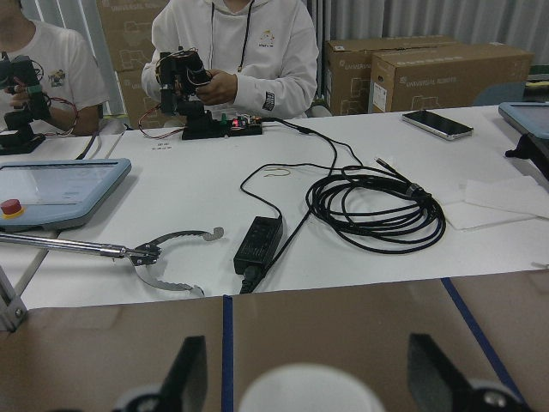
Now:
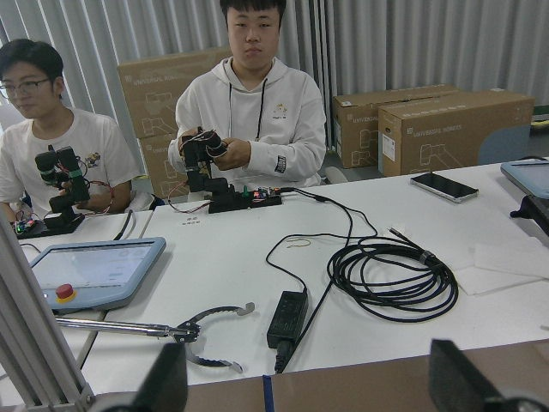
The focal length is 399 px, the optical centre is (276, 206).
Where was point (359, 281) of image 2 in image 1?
[340, 210]
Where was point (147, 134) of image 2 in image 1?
[126, 67]
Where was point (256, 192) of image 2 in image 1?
[235, 120]
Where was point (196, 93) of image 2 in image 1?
[175, 13]
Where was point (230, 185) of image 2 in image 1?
[207, 111]
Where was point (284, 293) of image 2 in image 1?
[256, 218]
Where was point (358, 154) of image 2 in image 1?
[347, 103]
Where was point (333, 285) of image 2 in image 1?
[311, 214]
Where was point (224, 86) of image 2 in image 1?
[206, 6]
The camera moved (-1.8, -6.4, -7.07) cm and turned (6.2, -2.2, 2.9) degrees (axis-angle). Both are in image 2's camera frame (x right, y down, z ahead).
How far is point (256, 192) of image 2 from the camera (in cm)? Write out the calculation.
Match in image 1: (235, 120)
Lens distortion: small
Without the rotation = (235, 120) rotated by (-6.2, 2.2, -2.9) degrees = (248, 166)
Disparity in y = 166 − 192 = -26 px
Pixels from centre = 166 − 206 = -40 px
Depth = (focal length × move down − pixels from centre × move ahead) / disparity = (399 × (-6.4) − (-40) × (-7.07)) / (-26) = (-2553.6 − 282.8) / (-26) = -2836.4 / (-26) = 109.1 cm
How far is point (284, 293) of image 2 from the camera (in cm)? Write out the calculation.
Match in image 1: (256, 218)
Lens distortion: small
Without the rotation = (256, 218) rotated by (-6.2, 2.2, -2.9) degrees = (273, 262)
Disparity in y = 262 − 293 = -31 px
Pixels from centre = 262 − 206 = 56 px
Depth = (focal length × move down − pixels from centre × move ahead) / disparity = (399 × (-6.4) − 56 × (-7.07)) / (-31) = (-2553.6 − (-395.92)) / (-31) = -2157.68 / (-31) = 69.6 cm
